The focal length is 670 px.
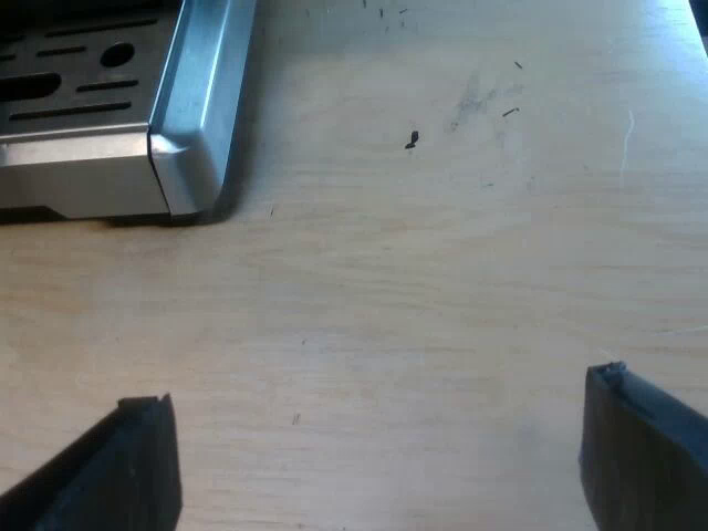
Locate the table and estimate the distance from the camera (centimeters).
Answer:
[443, 276], 32.9 centimeters

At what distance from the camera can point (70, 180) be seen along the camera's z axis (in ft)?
1.144

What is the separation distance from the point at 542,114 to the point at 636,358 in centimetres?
15.1

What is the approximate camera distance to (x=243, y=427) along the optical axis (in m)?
0.301

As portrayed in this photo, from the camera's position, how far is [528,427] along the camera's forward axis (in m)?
0.283

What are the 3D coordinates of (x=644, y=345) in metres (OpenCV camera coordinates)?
(0.122, 0.029, 0.295)

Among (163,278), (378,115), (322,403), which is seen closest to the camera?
(322,403)

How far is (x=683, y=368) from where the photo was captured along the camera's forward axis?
11.31 inches

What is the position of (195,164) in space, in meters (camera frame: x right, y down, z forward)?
(-0.083, -0.056, 0.334)

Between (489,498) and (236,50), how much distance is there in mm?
271

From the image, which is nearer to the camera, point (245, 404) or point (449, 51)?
point (245, 404)

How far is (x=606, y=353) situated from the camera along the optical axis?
29.6cm

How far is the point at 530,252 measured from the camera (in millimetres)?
329

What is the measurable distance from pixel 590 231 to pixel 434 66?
0.480 feet

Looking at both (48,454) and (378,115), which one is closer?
(48,454)

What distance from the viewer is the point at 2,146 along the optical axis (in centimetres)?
34.0

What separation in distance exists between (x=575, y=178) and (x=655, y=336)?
94 millimetres

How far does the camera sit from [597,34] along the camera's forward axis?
0.401 meters
